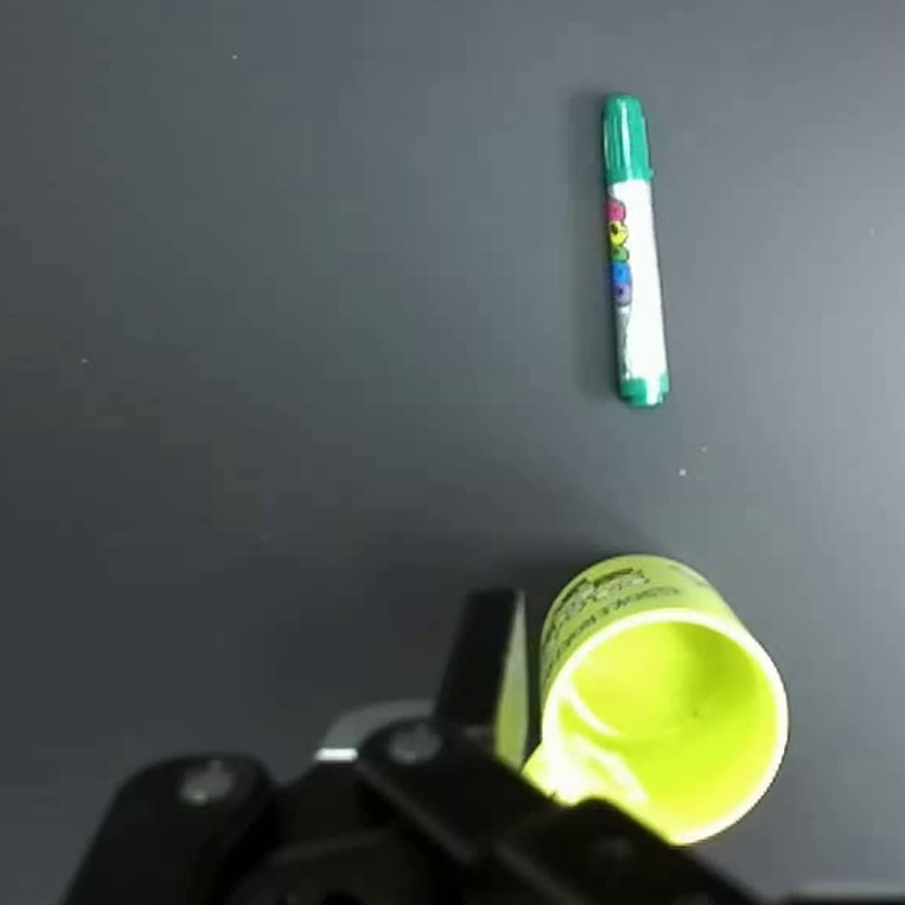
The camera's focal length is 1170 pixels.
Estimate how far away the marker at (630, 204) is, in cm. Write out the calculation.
Actual size ≈ 12.0 cm
Edges: (623, 95), (645, 406)
Apparent size = sqrt((645 - 623)^2 + (406 - 95)^2) = 312 px
Distance from the camera = focal length * actual size / apparent size = 1170 * 12.0 / 312 = 45.0 cm
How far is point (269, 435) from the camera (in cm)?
47.1
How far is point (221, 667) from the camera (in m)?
0.48
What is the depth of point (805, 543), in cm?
49.9
